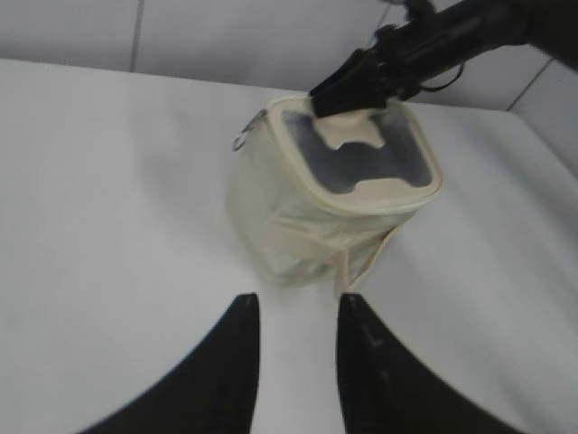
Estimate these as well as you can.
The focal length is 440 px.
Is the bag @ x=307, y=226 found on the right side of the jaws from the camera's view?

yes

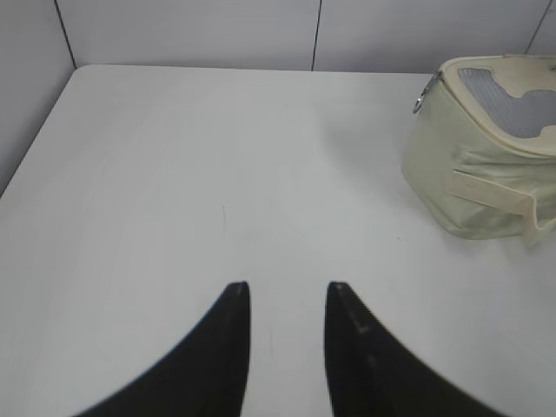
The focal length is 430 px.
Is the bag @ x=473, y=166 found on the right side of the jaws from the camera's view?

yes

